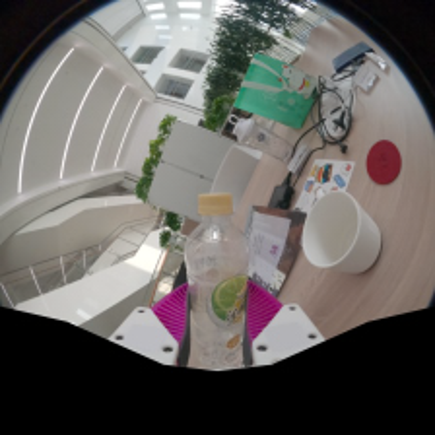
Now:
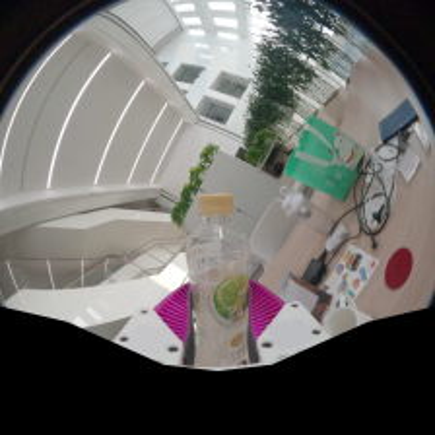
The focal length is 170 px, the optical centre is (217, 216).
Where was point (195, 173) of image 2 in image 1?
[154, 146]
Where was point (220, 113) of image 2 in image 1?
[179, 89]
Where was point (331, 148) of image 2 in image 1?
[280, 77]
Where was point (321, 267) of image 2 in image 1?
[287, 189]
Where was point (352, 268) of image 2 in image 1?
[324, 180]
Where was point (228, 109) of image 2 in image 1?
[187, 84]
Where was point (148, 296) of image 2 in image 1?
[127, 280]
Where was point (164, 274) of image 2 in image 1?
[138, 256]
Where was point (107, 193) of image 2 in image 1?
[73, 184]
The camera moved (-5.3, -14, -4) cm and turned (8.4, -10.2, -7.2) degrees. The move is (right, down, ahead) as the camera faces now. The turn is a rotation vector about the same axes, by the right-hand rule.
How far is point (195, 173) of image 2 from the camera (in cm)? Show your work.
Match in image 1: (154, 146)
Lens distortion: too large to triangulate
Estimated depth ≈ 308.2 cm
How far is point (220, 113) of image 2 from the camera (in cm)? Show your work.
Match in image 1: (179, 89)
Lens distortion: too large to triangulate
Estimated depth ≈ 649.9 cm
